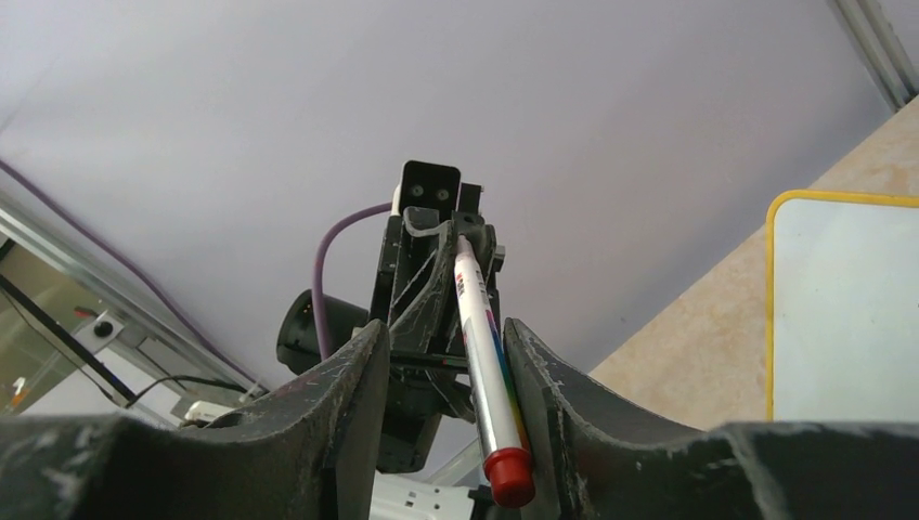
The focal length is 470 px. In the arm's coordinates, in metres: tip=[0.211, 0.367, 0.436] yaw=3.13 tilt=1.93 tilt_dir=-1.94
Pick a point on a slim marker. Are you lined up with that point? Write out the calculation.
Slim marker: at (484, 368)
Going straight down, the gripper lands at: (455, 335)
Gap right in the image: about 0.007 m
Gap up in the image: about -0.024 m
Image right, in the arm's axes = (cos(yaw), sin(yaw)) = (cos(3.13), sin(3.13)) = (-1.000, 0.012)
Image up, in the arm's axes = (-sin(yaw), cos(yaw)) = (-0.012, -1.000)
Move = gap right * image right + gap up * image up = 0.007 * (-1.000, 0.012) + (-0.024) * (-0.012, -1.000) = (-0.007, 0.024) m
Target = tip + move = (0.211, 0.367) + (-0.007, 0.024) = (0.204, 0.391) m
Length of the move = sqrt((-0.007)^2 + 0.024^2) = 0.025 m
Lined up (within 0.02 m)? 0.025 >= 0.02, so no
